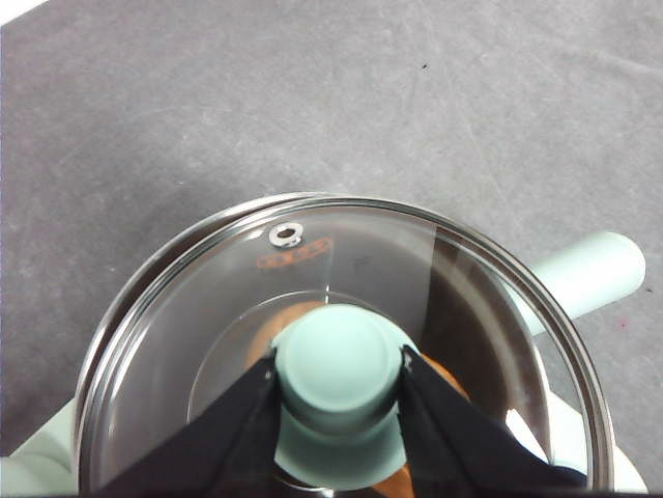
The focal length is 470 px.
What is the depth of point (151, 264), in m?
0.168
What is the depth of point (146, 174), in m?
0.349
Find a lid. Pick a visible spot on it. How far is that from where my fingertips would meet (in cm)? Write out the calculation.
Where the fingertips would meet: at (343, 362), depth ≈ 12.3 cm
Lid: at (425, 280), depth ≈ 18.7 cm
Ahead = object depth − fingertip depth = 18.7 − 12.3 = 6.4 cm
Right of the fingertips ≈ 3.3 cm
Down from the fingertips ≈ -1.7 cm
Straight-line distance = √(ahead² + right² + down²) = √(6.4² + 3.3² + (-1.7)²) = 7.4 cm
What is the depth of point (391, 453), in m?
0.120
